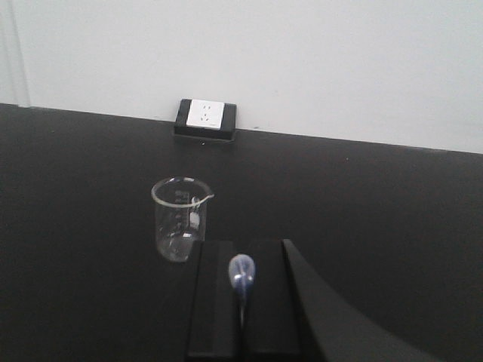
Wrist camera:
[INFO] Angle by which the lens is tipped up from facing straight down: 62°
